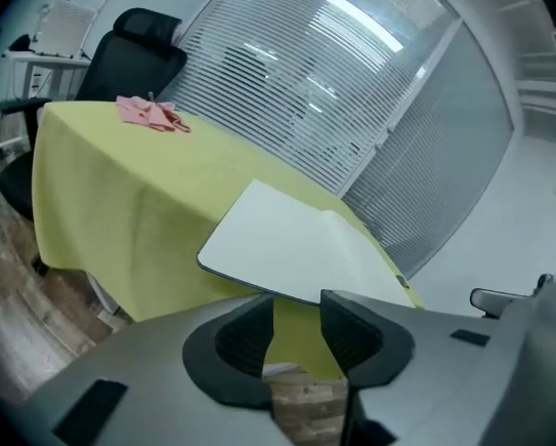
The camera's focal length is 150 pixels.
At what distance from the camera does point [246, 187] appear? Answer: About 0.219 metres.
From point [229, 181], how far is point [392, 211]? Answer: About 0.926 metres.
If I'm looking through this camera, how far away is point [436, 219]? Answer: About 0.762 metres.
I'd like the distance from the camera to point [229, 181]. Answer: About 0.205 metres.
